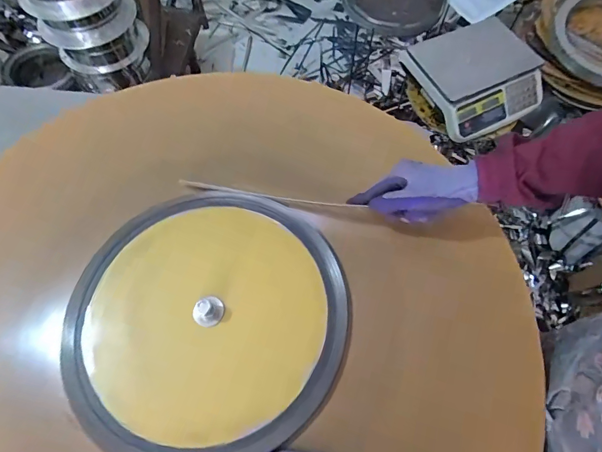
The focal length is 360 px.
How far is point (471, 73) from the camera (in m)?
1.020
